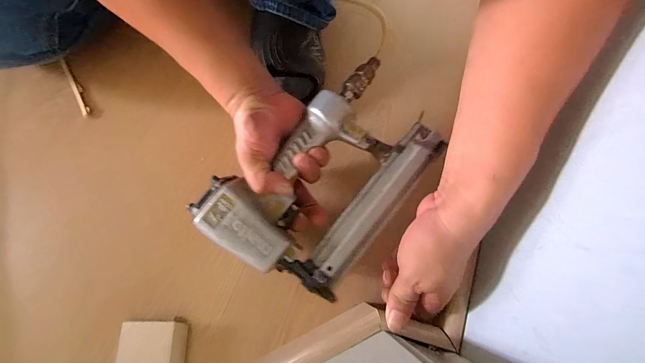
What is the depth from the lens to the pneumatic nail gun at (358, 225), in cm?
30.0
